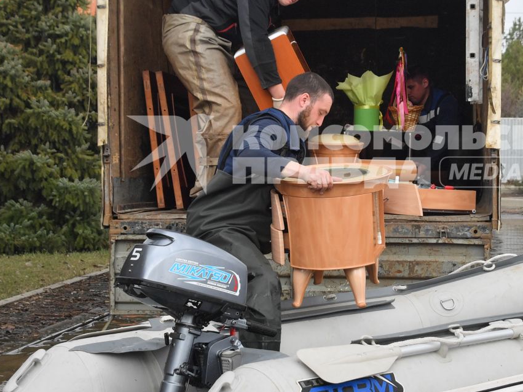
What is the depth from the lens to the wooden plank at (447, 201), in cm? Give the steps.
Edge pixels: (419, 198), (476, 201)
Physical size across the view ≈ 38.3 cm
Size in pixels = √((476 - 419)² + (201 - 198)²) = 57 px
Focal length ≈ 1000 px
Distance from the camera = focal length × physical size / size in pixels = 1000 × 38.3 / 57 = 671.9 cm
